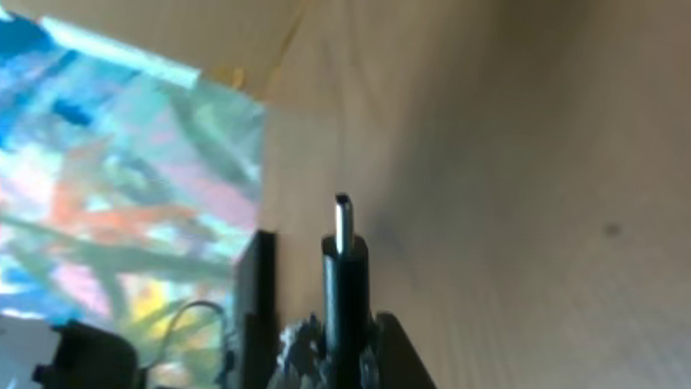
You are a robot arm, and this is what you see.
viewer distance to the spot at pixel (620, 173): 20 cm.
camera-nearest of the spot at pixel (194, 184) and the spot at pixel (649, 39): The spot at pixel (649, 39).
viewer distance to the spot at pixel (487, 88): 29 cm.
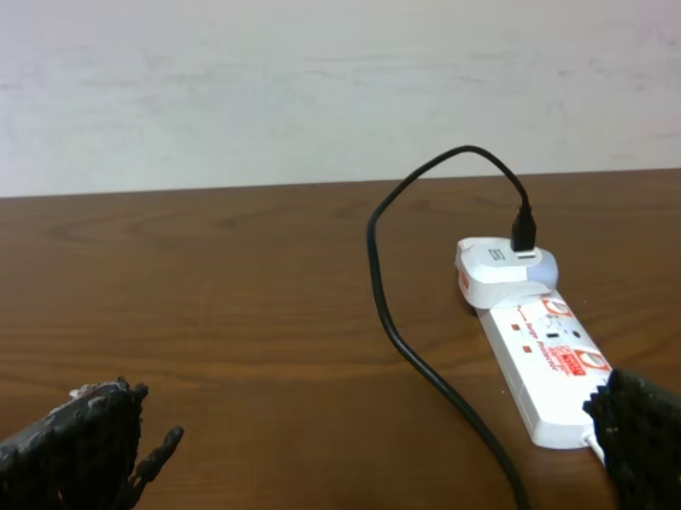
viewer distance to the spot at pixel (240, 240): 50 cm.
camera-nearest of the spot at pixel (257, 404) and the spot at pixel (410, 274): The spot at pixel (257, 404).
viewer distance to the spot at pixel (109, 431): 9 cm.
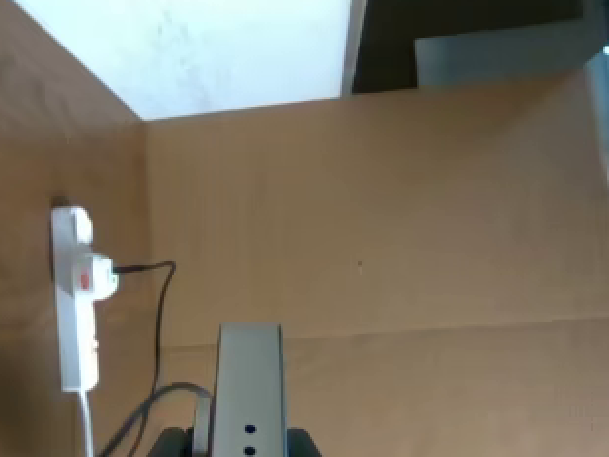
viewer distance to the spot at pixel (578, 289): 106 cm.
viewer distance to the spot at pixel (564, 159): 108 cm.
